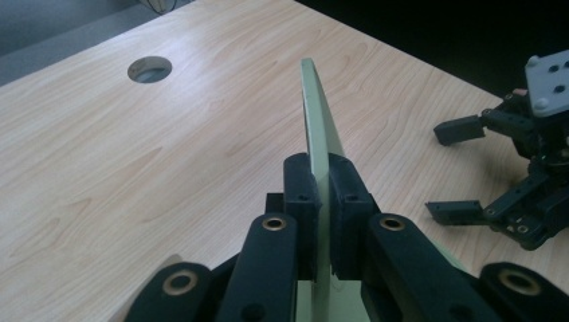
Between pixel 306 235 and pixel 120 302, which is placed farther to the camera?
pixel 120 302

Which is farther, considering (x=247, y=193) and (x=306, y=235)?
(x=247, y=193)

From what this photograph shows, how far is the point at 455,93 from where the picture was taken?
13.56 inches

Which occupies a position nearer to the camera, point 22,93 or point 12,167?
point 12,167

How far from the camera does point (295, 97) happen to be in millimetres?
324

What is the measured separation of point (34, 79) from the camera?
31.4 centimetres

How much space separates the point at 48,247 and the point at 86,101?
6.16 inches

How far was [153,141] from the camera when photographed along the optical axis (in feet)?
0.913

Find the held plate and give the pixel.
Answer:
(313, 114)

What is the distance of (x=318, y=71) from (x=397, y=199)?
7.06 inches

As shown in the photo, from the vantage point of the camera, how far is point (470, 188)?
0.270 m

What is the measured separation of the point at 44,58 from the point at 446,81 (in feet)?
4.906

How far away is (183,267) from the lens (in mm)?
62

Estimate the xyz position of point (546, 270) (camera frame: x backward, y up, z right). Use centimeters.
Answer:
(-23.2, -8.8, 21.0)

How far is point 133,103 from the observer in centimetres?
30.4

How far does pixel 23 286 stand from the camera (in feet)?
0.659

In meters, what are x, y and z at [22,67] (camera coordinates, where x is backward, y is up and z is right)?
(-1.157, 0.374, -1.050)

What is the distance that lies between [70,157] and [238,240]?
174mm
